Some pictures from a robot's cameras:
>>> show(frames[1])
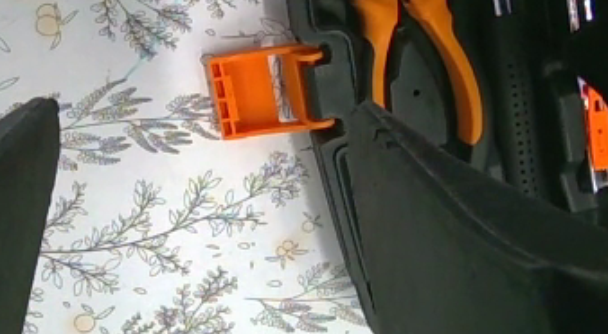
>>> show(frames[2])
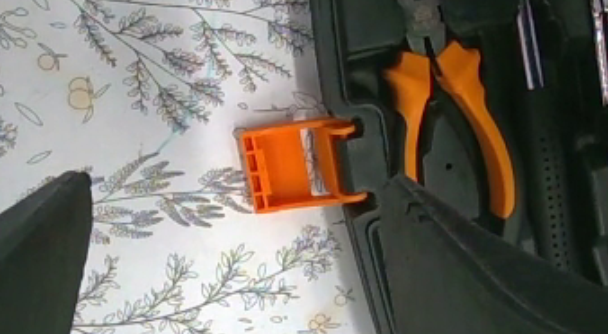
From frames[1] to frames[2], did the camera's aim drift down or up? Up
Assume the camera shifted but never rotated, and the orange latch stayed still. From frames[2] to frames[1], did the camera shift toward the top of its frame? No
